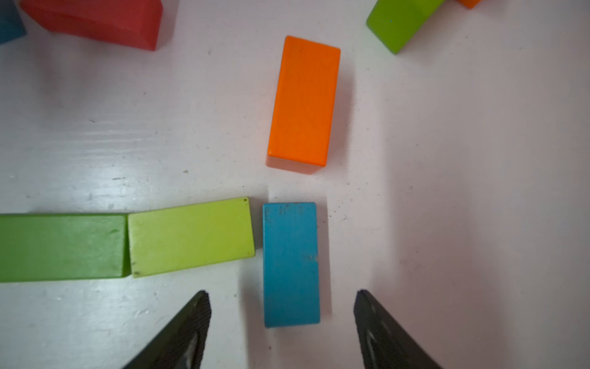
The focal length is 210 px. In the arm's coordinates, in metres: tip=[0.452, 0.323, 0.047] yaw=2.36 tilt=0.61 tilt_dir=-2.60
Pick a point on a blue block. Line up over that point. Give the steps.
Blue block: at (290, 262)
Where the gripper would land: (282, 292)
Error right in the picture: about 0.004 m
Error up in the picture: about 0.013 m
Picture right, in the arm's axes = (cos(yaw), sin(yaw)) = (cos(2.36), sin(2.36)) = (-0.710, 0.704)
Picture up, in the arm's axes = (-sin(yaw), cos(yaw)) = (-0.704, -0.710)
Move = error right * picture right + error up * picture up = 0.004 * (-0.710, 0.704) + 0.013 * (-0.704, -0.710) = (-0.012, -0.006) m
Goal = tip + move = (0.452, 0.323) + (-0.012, -0.006) = (0.440, 0.317) m
Length of the move = sqrt((-0.012)^2 + (-0.006)^2) = 0.013 m
Already lined up (within 0.02 m)? 0.013 < 0.02, so yes
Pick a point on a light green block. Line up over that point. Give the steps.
Light green block: at (191, 236)
Where the gripper would land: (282, 292)
Error right in the picture: about -0.047 m
Error up in the picture: about 0.026 m
Picture right, in the arm's axes = (cos(yaw), sin(yaw)) = (cos(2.36), sin(2.36)) = (-0.710, 0.704)
Picture up, in the arm's axes = (-sin(yaw), cos(yaw)) = (-0.704, -0.710)
Move = error right * picture right + error up * picture up = -0.047 * (-0.710, 0.704) + 0.026 * (-0.704, -0.710) = (0.015, -0.052) m
Goal = tip + move = (0.452, 0.323) + (0.015, -0.052) = (0.467, 0.271) m
Length of the move = sqrt(0.015^2 + (-0.052)^2) = 0.054 m
Already lined up (within 0.02 m)? 0.054 >= 0.02, so no
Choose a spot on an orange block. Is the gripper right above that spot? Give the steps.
Orange block: at (303, 102)
Where the gripper would land: (282, 292)
Error right in the picture: about 0.006 m
Error up in the picture: about 0.088 m
Picture right, in the arm's axes = (cos(yaw), sin(yaw)) = (cos(2.36), sin(2.36)) = (-0.710, 0.704)
Picture up, in the arm's axes = (-sin(yaw), cos(yaw)) = (-0.704, -0.710)
Move = error right * picture right + error up * picture up = 0.006 * (-0.710, 0.704) + 0.088 * (-0.704, -0.710) = (-0.066, -0.058) m
Goal = tip + move = (0.452, 0.323) + (-0.066, -0.058) = (0.386, 0.265) m
Length of the move = sqrt((-0.066)^2 + (-0.058)^2) = 0.088 m
Lined up (within 0.02 m)? 0.088 >= 0.02, so no
